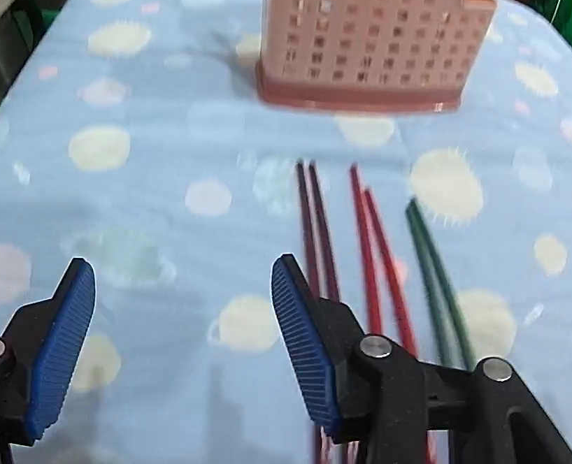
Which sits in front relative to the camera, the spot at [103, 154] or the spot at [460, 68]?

the spot at [103, 154]

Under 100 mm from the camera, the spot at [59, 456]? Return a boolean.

false

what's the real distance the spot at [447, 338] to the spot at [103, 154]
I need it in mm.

257 mm

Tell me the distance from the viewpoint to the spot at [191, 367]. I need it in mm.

215 mm

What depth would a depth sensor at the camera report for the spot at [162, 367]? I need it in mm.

212 mm

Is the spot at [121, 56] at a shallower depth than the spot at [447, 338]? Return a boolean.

false

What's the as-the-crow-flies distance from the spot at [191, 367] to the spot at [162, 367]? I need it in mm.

15 mm

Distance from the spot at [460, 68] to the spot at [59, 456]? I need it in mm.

383 mm

